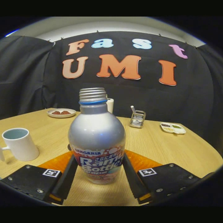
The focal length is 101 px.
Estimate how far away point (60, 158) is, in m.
0.11
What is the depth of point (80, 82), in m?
0.91
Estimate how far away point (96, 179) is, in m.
0.12
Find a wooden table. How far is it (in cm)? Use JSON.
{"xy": [174, 148], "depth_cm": 29.7}
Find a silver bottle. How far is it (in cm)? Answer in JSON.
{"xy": [96, 139], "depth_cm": 9.1}
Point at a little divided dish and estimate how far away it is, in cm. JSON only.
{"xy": [173, 128], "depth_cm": 50.1}
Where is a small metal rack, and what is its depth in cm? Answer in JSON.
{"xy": [137, 119], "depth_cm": 53.9}
